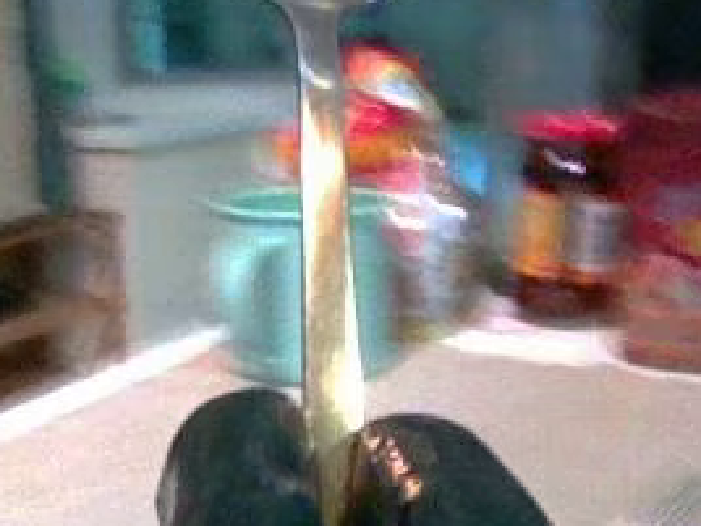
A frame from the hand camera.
distance camera to pixel <417, 427>: 3.5 inches
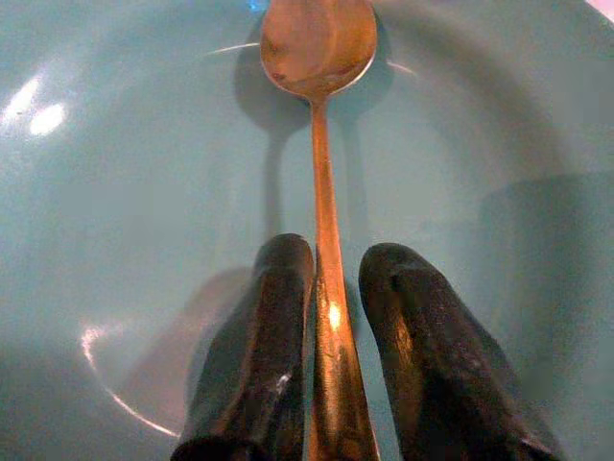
distance camera to the gold spoon near <318, 115>: 4.8 inches
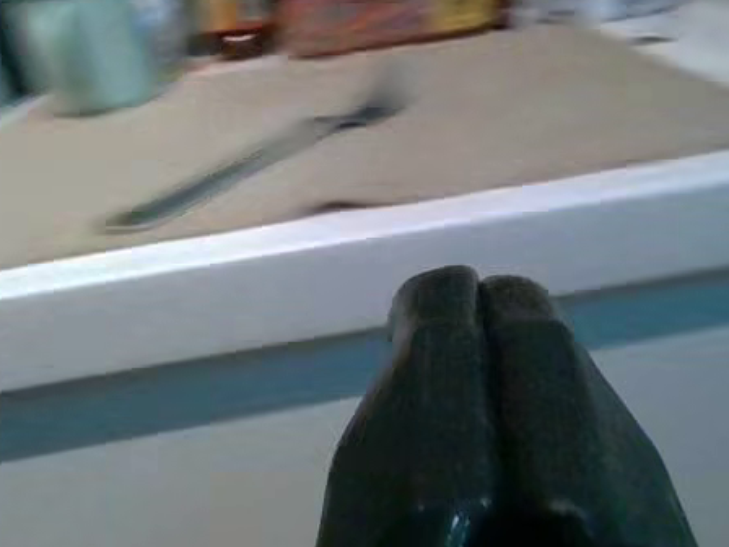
distance camera to the pale mug near <85, 43>: 16.8 inches
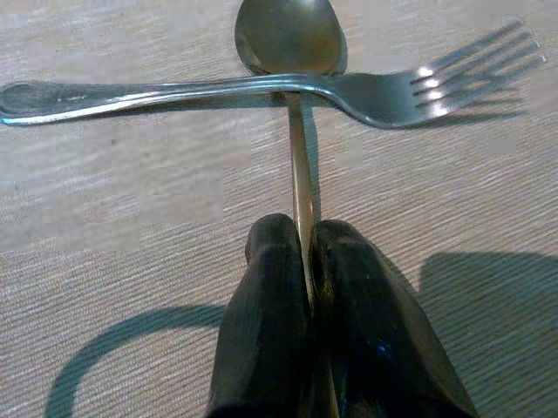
distance camera to the metal fork near <366, 87>: 5.1 inches
